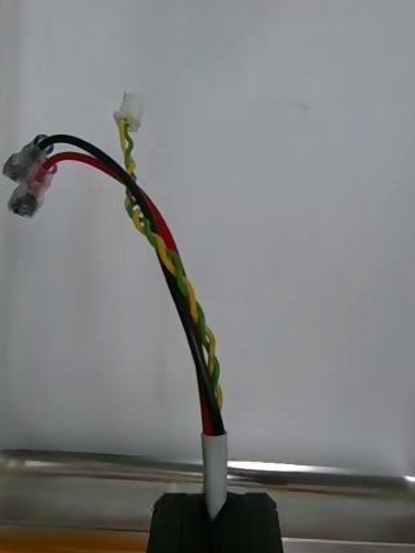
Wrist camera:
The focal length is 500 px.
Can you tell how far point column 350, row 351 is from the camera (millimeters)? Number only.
218
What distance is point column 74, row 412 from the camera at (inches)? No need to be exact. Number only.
9
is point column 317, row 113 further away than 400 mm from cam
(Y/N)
N
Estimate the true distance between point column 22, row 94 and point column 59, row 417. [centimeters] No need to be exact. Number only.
14
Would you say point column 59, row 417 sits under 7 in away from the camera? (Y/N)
N
